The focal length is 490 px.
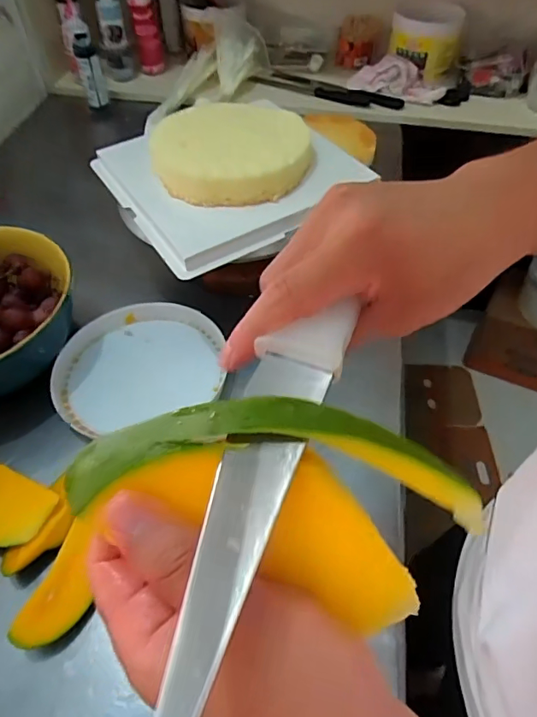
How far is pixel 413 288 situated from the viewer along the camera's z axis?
0.20 metres

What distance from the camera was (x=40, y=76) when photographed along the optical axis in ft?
3.25

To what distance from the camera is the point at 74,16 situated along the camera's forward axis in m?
0.98

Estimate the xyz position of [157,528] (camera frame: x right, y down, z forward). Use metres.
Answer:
(-0.035, 0.054, 0.157)

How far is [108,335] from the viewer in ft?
2.08

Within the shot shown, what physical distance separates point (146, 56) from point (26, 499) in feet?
3.15

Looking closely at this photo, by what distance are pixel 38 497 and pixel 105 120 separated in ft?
2.85

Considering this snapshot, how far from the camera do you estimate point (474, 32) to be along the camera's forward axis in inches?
41.08

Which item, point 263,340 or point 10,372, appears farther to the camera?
point 10,372

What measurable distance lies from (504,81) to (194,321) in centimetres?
89.6

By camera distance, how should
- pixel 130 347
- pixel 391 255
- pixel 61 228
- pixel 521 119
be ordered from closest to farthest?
pixel 391 255
pixel 130 347
pixel 61 228
pixel 521 119

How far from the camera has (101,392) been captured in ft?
2.11

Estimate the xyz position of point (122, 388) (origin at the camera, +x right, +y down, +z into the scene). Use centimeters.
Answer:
(-19.3, 3.9, 65.3)

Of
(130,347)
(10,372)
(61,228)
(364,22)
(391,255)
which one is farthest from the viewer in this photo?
(364,22)

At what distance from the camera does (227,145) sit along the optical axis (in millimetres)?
586

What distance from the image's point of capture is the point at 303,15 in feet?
3.65

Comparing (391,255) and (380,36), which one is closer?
(391,255)

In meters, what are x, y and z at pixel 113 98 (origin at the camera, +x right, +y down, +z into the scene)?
(-0.329, -0.551, 1.048)

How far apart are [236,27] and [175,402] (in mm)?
784

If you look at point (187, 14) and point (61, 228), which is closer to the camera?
point (61, 228)

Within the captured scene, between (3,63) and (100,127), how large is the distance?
0.20 metres

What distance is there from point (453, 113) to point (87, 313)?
83.8 centimetres

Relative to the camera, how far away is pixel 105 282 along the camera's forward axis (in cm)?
70.6
